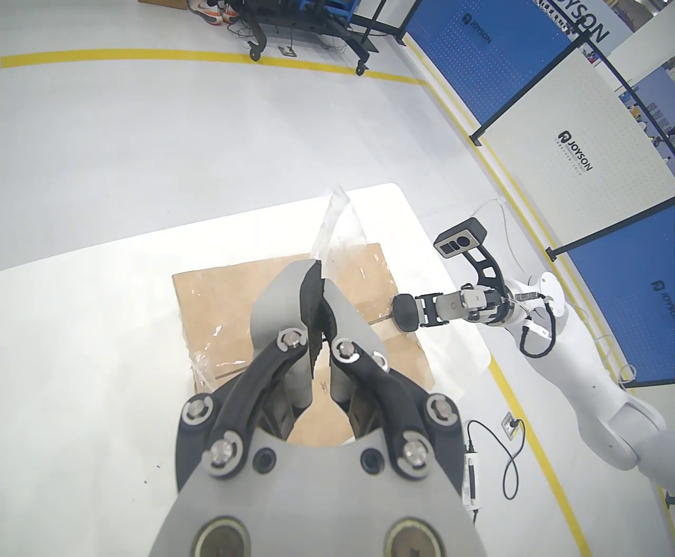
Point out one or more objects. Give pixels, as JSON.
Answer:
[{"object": "cable", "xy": [506, 464]}]

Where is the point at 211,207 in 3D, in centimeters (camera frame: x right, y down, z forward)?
(-51.1, -35.0, 115.1)

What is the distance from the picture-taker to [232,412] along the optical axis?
67mm

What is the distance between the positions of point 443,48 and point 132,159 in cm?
301.4

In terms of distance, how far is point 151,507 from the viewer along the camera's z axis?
1.022ft

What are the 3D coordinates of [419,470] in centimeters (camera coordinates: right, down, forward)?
(2.1, 4.1, 5.4)

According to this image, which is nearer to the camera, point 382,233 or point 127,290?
point 127,290

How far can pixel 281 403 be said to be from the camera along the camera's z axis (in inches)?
3.36

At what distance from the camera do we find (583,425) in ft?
1.334

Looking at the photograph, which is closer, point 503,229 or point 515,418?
point 515,418

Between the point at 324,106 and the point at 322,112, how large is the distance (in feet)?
0.225

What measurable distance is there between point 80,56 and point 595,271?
3999 mm

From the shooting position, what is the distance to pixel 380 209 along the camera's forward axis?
2.273 feet

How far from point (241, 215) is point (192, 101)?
1.278 metres

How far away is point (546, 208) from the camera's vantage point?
7.412 feet

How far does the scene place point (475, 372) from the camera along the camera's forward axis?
2.151 ft

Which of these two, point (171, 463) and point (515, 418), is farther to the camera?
point (515, 418)

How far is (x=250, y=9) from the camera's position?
152.0 centimetres
